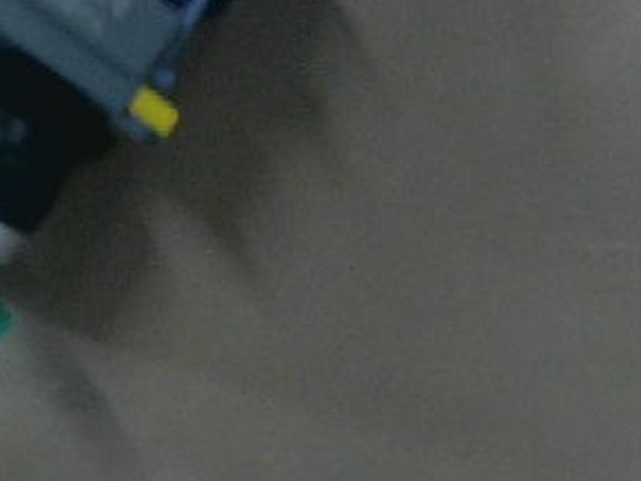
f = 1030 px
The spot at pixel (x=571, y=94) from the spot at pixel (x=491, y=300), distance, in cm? roughly 3.5 cm
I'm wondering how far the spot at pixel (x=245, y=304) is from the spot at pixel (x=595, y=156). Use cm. roughly 6.1 cm
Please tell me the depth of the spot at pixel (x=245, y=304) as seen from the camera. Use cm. roughly 16.3 cm
